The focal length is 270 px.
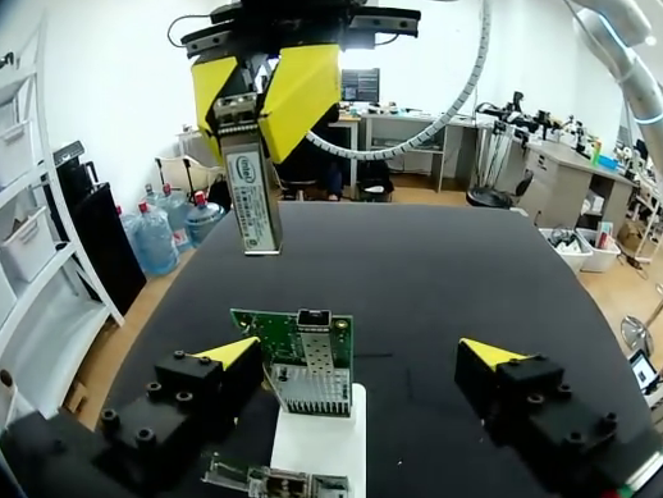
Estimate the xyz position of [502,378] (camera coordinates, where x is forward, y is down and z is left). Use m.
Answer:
(0.063, 0.040, -0.051)

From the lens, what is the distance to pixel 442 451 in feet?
0.57

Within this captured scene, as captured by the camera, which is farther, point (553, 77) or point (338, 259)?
point (553, 77)

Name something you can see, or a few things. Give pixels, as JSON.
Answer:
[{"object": "silver optical module", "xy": [256, 195]}]

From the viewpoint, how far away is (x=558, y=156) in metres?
1.25

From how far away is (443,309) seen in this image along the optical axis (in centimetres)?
31.9

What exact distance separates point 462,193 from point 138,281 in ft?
9.58

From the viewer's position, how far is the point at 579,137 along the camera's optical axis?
166.1 centimetres

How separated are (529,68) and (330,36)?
3224 millimetres

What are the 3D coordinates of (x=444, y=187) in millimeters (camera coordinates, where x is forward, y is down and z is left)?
(2605, -650, -1184)

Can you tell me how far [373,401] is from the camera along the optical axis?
22.9cm

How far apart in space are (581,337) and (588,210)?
1.99 meters

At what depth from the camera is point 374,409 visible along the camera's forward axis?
222 millimetres

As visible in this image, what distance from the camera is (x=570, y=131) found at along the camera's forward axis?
1696 mm

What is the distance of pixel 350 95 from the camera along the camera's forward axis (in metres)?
2.29

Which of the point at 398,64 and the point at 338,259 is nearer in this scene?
the point at 338,259

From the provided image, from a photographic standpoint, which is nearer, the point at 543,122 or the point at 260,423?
the point at 260,423

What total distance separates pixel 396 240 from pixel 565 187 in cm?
170.0
